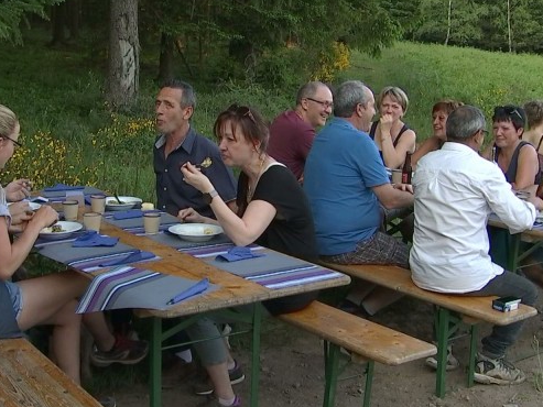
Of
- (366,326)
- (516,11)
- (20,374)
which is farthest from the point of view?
(516,11)

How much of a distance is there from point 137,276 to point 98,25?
13.4m

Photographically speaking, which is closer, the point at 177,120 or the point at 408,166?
the point at 177,120

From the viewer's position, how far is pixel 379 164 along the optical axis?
15.2ft

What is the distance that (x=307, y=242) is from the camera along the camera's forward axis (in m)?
4.06

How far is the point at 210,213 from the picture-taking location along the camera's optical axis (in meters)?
4.78

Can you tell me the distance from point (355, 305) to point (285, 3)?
10.6 meters

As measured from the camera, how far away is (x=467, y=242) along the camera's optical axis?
13.9 ft

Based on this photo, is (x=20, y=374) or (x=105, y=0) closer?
(x=20, y=374)

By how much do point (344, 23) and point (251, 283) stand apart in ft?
45.4

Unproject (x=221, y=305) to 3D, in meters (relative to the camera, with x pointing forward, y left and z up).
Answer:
(2.99, 0.21, -0.42)

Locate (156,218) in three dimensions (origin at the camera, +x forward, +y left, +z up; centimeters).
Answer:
(400, 64, -8)

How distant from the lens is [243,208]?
13.9ft

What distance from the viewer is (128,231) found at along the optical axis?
4.11m

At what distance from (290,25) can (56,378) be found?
13.0m

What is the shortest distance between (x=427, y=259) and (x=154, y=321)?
6.10 feet

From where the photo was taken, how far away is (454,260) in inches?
166

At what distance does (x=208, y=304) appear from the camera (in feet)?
9.74

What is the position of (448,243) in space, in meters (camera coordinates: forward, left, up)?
(4.24, -1.03, -0.23)

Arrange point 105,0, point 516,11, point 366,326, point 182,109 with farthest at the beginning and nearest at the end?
point 516,11 > point 105,0 > point 182,109 > point 366,326

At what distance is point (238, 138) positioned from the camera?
12.7ft

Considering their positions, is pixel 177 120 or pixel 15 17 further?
pixel 15 17

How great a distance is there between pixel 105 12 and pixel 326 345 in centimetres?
1265
